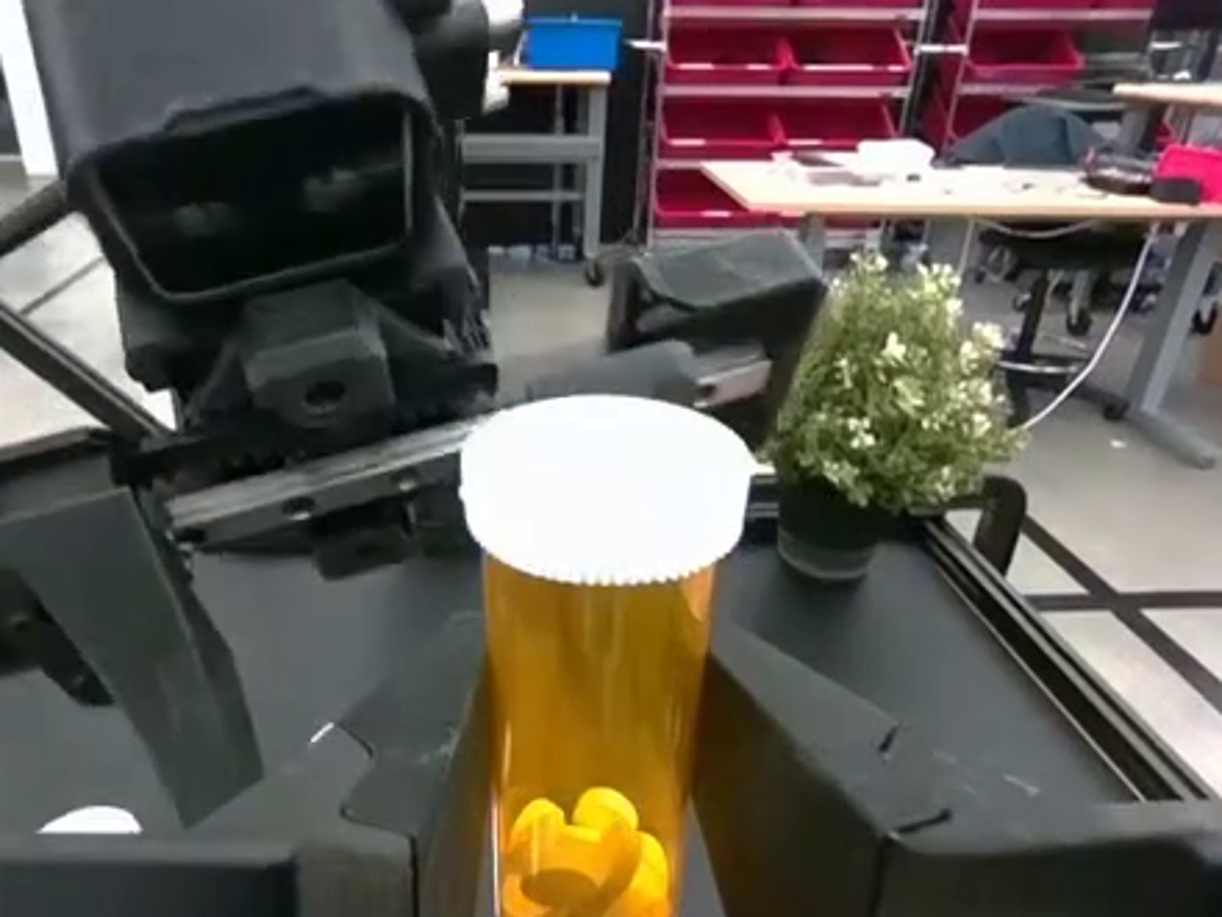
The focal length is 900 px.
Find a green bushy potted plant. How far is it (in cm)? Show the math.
Pixel: (892, 432)
Opposite edges: (778, 480), (978, 325)
Apparent size = √((978 − 778)² + (480 − 325)²) = 253 px
Physical size ≈ 14.8 cm
Depth = focal length × physical size ÷ apparent size = 900 × 14.8 ÷ 253 = 52.6 cm
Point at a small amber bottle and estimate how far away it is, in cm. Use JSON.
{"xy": [604, 473], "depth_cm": 7.9}
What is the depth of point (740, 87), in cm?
416.6
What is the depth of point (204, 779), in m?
0.13
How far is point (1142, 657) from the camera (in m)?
1.90
